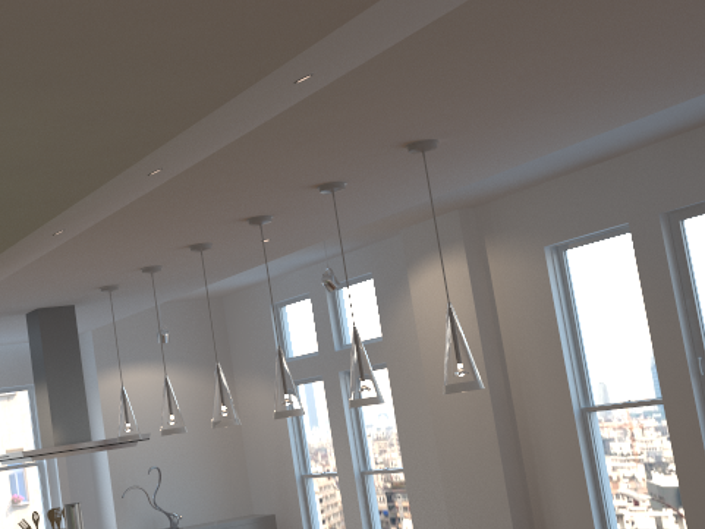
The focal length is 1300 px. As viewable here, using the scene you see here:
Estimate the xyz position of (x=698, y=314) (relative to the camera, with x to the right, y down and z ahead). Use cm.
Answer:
(183, 26, 714)

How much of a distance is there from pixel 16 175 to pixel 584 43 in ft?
5.83

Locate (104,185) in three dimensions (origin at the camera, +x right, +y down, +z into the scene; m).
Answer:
(-0.72, -0.23, 3.72)

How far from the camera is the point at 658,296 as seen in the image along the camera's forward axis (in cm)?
728

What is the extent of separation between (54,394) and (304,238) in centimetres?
247

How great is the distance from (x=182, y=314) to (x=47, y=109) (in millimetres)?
8994

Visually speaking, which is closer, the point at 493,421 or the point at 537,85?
the point at 537,85

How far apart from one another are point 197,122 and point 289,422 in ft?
26.6

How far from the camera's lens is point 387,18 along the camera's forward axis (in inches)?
111

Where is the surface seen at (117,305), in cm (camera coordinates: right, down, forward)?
(-172, 30, 946)

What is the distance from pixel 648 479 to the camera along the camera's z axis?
758 centimetres

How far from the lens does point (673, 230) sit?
285 inches

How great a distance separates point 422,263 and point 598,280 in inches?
57.5

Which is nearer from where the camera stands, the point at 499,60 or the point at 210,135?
the point at 210,135

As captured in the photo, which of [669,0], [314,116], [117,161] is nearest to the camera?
[117,161]

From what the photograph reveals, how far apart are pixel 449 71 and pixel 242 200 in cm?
193

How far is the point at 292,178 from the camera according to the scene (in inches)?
216

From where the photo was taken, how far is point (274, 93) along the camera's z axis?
3365 mm

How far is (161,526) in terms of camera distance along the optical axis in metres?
11.2

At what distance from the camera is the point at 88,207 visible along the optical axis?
173 inches

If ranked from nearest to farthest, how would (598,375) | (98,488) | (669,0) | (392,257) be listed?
(669,0), (598,375), (392,257), (98,488)

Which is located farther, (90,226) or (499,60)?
(90,226)

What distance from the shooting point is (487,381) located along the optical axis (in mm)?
8432
